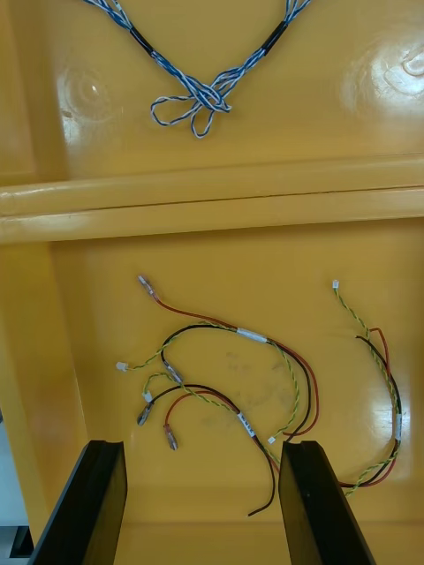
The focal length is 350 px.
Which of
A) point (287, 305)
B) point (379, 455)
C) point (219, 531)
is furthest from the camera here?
point (219, 531)

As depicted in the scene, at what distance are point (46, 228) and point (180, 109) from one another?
0.115 metres

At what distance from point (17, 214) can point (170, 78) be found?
0.421 ft

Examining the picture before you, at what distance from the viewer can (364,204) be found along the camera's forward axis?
17.6cm

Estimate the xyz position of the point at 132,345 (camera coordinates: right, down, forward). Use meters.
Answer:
(-0.055, 0.049, 0.270)

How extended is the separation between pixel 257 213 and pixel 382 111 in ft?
0.399

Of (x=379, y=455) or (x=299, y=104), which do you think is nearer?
(x=299, y=104)

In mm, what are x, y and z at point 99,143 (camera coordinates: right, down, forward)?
(-71, -94, 235)

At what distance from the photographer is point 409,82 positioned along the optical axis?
0.216 m

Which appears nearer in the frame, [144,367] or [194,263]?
[194,263]

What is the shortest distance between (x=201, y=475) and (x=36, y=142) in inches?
11.49

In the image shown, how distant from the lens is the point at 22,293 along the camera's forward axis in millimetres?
219

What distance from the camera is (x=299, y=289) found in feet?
0.830

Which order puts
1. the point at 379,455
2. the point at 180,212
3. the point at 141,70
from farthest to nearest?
the point at 379,455
the point at 141,70
the point at 180,212

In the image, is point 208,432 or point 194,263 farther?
point 208,432

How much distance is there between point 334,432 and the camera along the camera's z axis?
281 millimetres

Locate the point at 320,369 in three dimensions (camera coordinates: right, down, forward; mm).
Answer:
(89, 67, 268)

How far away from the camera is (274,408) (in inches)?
10.95

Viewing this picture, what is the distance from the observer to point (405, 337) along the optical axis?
25.9 cm

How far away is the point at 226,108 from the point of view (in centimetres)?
22.1

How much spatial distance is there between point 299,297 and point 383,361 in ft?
0.276

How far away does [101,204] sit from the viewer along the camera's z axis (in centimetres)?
18.4

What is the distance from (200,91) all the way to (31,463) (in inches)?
10.36
